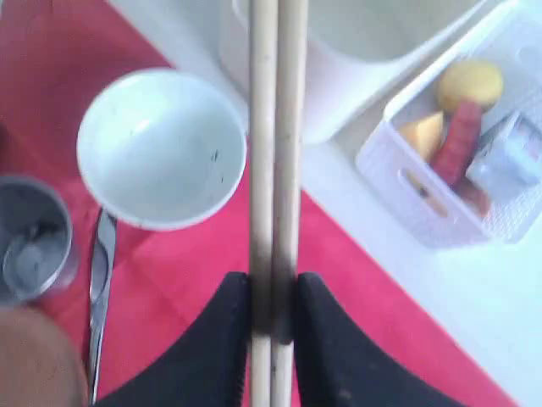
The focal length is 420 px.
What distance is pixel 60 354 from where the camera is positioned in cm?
30.6

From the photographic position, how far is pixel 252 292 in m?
0.114

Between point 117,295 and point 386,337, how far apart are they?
0.745ft

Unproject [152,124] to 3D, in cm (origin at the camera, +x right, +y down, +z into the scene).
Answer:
(-10.5, -5.7, 37.7)

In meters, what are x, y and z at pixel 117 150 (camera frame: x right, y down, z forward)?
(-0.130, -0.031, 0.360)

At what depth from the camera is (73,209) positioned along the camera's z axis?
0.351 m

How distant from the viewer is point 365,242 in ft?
1.302

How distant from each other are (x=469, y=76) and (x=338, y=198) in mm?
179

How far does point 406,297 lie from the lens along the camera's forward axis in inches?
14.57

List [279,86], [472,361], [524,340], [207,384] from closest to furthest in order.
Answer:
[207,384], [279,86], [472,361], [524,340]

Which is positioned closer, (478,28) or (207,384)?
(207,384)

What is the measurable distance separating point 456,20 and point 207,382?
323 millimetres

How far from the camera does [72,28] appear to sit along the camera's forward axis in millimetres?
396

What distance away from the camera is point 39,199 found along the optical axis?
29.3 centimetres

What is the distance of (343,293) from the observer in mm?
365

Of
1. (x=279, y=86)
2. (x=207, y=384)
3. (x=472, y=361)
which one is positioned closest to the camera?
(x=207, y=384)

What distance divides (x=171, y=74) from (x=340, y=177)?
0.186m

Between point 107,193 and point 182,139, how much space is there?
8.9 centimetres

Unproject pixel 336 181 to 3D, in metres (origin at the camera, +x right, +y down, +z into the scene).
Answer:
(0.067, -0.006, 0.412)

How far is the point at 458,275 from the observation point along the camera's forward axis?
0.404m

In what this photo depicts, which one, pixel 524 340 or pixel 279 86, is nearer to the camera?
pixel 279 86

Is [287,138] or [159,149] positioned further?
[159,149]

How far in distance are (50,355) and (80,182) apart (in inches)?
5.35
